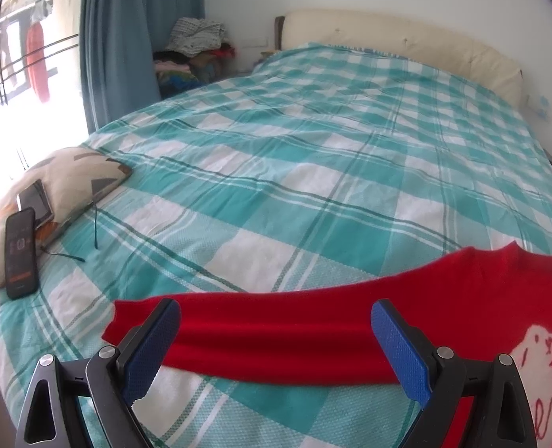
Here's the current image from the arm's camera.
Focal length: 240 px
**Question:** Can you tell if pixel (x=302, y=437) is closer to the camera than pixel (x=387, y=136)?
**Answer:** yes

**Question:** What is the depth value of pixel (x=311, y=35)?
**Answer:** 121.0 cm

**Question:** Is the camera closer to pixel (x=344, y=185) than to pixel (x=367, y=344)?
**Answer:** no

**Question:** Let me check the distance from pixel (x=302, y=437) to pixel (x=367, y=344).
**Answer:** 9.7 cm

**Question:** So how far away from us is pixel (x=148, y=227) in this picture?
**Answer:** 30.4 cm

